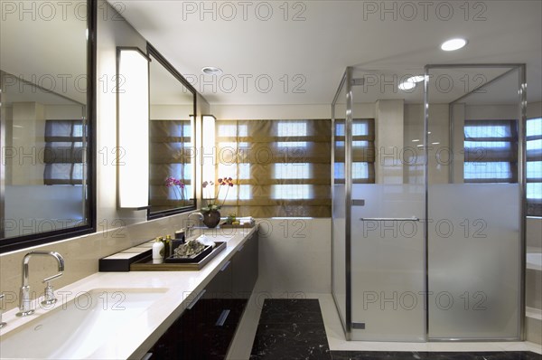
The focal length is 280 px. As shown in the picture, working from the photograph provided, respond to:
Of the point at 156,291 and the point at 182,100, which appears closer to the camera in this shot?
the point at 156,291

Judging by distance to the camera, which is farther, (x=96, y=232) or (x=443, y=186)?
(x=443, y=186)

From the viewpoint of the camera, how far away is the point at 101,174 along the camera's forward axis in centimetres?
156

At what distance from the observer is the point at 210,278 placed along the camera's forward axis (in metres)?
1.46

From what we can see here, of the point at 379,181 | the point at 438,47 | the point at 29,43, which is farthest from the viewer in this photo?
the point at 379,181

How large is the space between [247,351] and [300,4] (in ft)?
8.44

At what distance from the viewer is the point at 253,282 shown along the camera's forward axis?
297 cm

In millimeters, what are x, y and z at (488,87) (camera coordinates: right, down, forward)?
(1961, -836, 2547)

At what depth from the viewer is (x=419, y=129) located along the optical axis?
2529 millimetres

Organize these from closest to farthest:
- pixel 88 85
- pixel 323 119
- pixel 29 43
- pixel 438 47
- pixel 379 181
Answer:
pixel 29 43 → pixel 88 85 → pixel 438 47 → pixel 379 181 → pixel 323 119

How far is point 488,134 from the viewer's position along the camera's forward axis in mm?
2531

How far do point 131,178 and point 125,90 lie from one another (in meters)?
0.54

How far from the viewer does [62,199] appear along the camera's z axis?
1317mm

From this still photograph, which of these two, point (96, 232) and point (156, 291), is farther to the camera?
point (96, 232)

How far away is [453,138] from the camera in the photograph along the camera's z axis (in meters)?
2.54

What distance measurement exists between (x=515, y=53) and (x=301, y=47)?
1.74 meters

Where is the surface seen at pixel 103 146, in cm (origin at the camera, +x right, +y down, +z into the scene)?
(-93, -19, 157)

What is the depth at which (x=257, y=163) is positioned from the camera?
140 inches

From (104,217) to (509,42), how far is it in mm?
3004

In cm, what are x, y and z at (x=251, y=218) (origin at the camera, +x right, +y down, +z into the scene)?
(-23, 46, 336)

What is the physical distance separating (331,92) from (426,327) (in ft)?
8.13

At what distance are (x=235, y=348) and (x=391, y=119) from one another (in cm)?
241

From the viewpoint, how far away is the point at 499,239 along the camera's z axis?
2482mm
